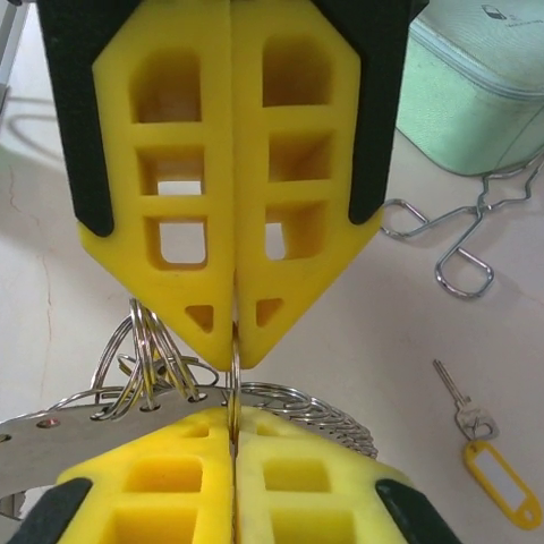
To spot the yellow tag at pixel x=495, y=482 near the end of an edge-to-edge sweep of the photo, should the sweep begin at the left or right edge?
Left

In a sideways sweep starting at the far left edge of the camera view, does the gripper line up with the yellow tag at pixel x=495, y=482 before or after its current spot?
After

